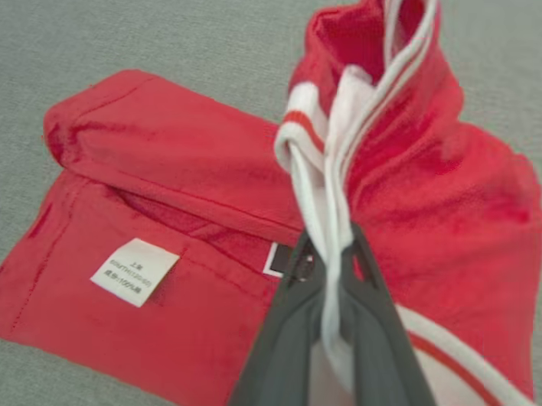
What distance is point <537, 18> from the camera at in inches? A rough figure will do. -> 10 inches
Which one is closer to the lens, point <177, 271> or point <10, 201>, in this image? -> point <177, 271>
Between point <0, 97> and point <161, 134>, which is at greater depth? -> point <0, 97>
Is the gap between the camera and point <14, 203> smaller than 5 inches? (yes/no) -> no
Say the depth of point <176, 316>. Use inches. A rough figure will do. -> 8 inches
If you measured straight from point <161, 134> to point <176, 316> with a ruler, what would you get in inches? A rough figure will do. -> 4 inches
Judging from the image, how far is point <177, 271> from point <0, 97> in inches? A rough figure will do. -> 7 inches
